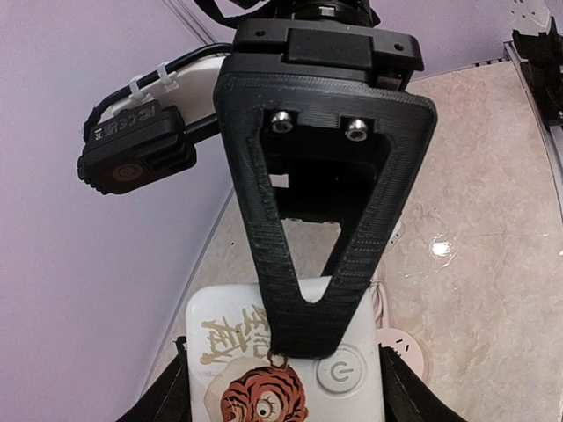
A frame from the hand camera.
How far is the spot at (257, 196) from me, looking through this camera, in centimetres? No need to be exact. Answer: It's about 8cm away.
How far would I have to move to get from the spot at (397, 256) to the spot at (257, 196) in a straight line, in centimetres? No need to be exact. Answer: Somewhere around 39cm.
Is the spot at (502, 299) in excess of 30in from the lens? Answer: No.
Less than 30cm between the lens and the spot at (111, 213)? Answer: No.
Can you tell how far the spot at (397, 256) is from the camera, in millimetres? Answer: The depth is 427mm.
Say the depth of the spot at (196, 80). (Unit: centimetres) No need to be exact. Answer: About 12cm from the camera.
